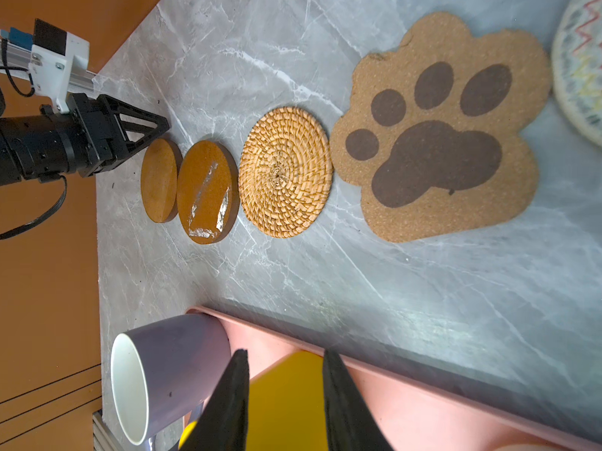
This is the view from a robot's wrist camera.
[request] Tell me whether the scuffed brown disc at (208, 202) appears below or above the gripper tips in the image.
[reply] Above
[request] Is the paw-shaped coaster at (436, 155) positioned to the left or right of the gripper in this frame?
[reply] Right
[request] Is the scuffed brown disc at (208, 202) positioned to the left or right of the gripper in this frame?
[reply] Left
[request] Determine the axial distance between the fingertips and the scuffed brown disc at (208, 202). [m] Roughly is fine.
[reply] 0.20m
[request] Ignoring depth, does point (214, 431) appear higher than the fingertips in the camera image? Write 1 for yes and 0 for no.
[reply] 0
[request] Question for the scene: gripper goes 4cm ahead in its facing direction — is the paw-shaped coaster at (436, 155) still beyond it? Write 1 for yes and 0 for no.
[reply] 1
